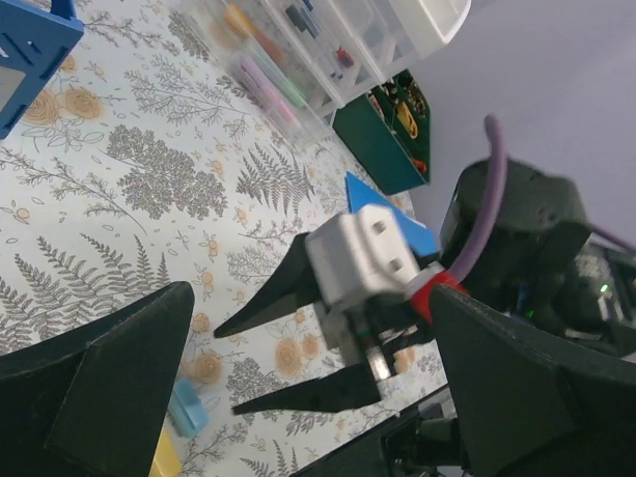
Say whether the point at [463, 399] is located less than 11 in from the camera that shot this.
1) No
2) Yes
2) Yes
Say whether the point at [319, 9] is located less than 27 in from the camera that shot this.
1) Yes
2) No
1) Yes
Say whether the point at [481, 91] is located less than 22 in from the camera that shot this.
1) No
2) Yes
1) No
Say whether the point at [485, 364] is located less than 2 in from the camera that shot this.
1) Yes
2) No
2) No
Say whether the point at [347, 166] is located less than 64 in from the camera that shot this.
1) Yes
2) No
1) Yes
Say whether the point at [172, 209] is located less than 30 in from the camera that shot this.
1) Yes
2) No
1) Yes
